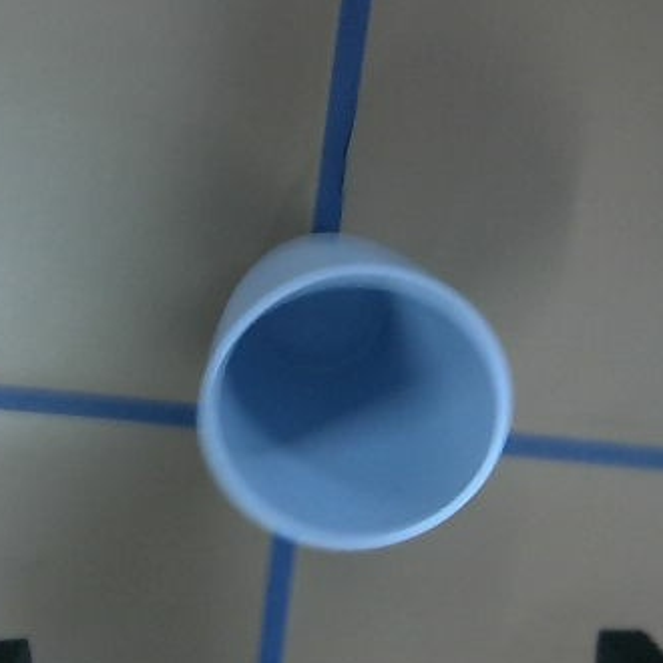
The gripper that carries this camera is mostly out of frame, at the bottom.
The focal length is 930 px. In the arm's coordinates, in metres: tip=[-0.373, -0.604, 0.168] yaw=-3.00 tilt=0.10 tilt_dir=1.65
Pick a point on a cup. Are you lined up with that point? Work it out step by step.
Cup: pixel (356, 398)
Where the gripper would land: (274, 375)
Gap right in the image ≈ 0.028 m
Gap up in the image ≈ -0.004 m
Image right, in the arm's axes = (cos(yaw), sin(yaw)) = (cos(-3.00), sin(-3.00)) = (-0.990, -0.141)
Image up, in the arm's axes = (-sin(yaw), cos(yaw)) = (0.141, -0.990)
Move = gap right × image right + gap up × image up = 0.028 × (-0.990, -0.141) + (-0.004) × (0.141, -0.990) = (-0.028, 0.000) m
New position = tip + move = (-0.373, -0.604) + (-0.028, 0.000) = (-0.401, -0.604) m
Length of the move = √((-0.028)² + 0.000²) = 0.028 m
Lined up (within 0.02 m)? 0.028 ≥ 0.02, so no
